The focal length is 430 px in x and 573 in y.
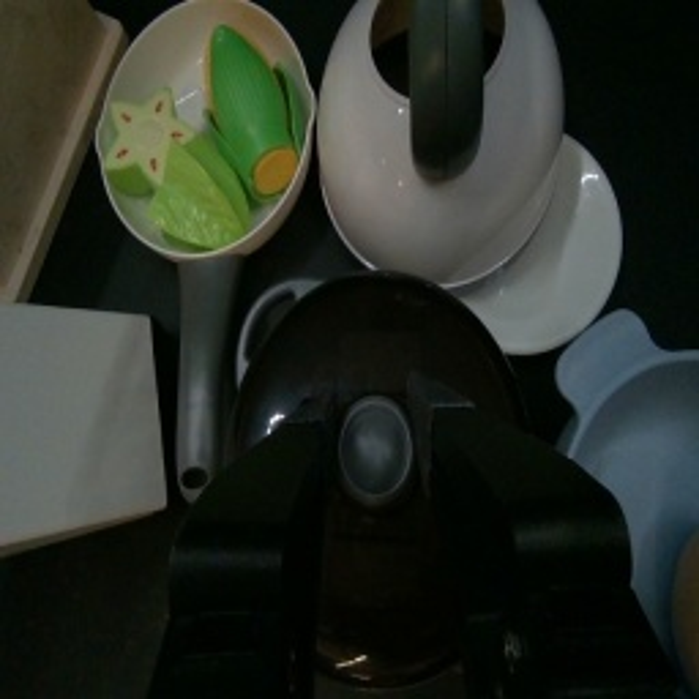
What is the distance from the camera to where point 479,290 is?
0.995 feet
